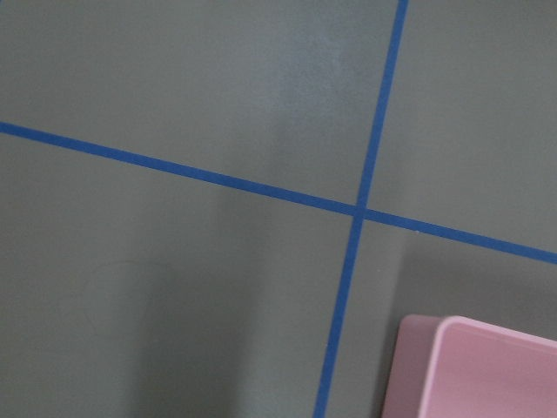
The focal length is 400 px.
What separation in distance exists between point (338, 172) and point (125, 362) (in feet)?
0.84

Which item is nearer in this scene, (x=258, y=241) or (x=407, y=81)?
(x=258, y=241)

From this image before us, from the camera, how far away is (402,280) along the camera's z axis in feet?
1.21

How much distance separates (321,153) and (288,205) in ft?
0.19

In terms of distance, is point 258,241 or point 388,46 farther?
point 388,46

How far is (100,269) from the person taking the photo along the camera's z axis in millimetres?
365

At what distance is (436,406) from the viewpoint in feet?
1.16

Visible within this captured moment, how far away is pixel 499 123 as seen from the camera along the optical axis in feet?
1.29

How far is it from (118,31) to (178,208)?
187 millimetres

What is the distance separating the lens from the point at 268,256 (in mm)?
370

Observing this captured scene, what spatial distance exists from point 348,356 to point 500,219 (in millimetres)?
193

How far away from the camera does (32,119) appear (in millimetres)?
383

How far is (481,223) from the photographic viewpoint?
0.38 meters

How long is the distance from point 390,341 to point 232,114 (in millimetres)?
256

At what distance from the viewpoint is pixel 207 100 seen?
1.275ft

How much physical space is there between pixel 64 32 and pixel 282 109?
228mm

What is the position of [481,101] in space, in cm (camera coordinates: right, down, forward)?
(19.8, -10.4, 39.5)

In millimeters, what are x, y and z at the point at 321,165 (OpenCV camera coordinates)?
(40, -41, 382)

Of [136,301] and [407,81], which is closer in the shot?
[136,301]

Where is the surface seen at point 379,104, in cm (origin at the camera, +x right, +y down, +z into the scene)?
(9.8, -10.1, 39.2)

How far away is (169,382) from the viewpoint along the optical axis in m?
0.35
